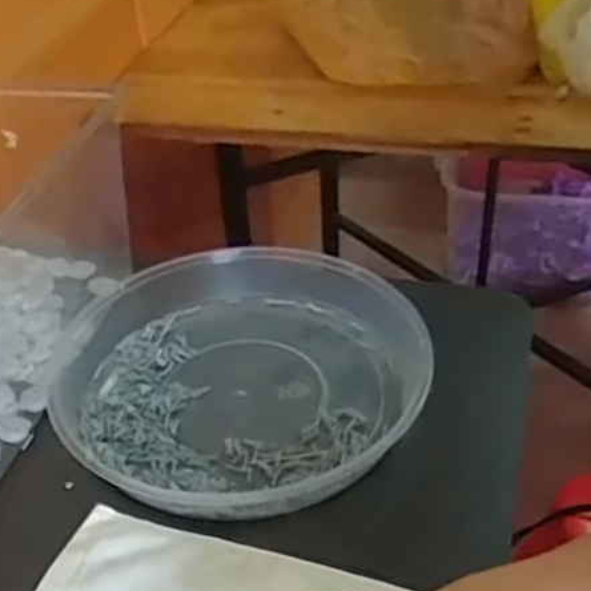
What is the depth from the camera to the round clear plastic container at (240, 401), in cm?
52.4
